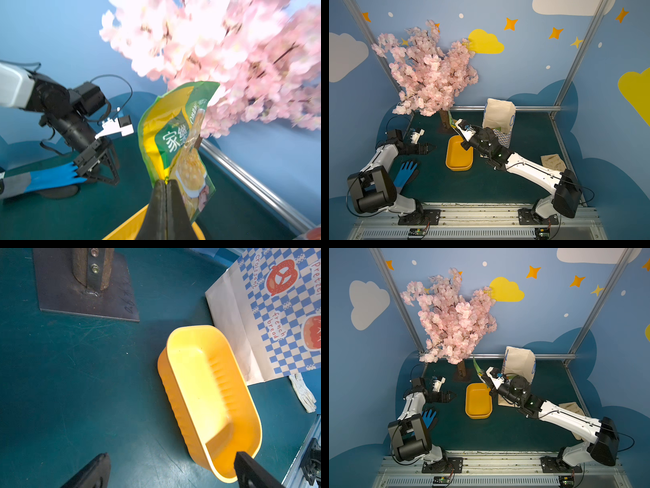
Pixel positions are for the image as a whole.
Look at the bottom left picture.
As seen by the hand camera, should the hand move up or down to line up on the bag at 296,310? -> up
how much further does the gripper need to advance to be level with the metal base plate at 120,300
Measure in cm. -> 21.1 cm
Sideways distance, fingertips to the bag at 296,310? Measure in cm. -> 22.7 cm right
